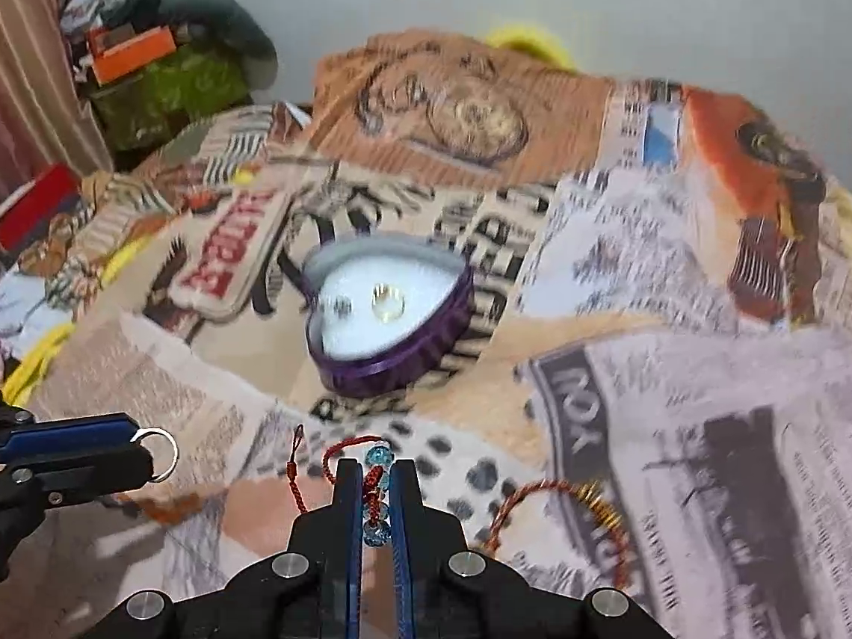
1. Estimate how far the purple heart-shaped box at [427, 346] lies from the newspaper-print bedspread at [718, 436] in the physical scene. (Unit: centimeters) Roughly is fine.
~16 cm
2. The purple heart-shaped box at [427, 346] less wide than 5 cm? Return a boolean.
false
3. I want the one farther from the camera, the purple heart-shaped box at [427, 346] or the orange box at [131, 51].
the orange box
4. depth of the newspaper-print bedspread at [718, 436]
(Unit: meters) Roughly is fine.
~0.17 m
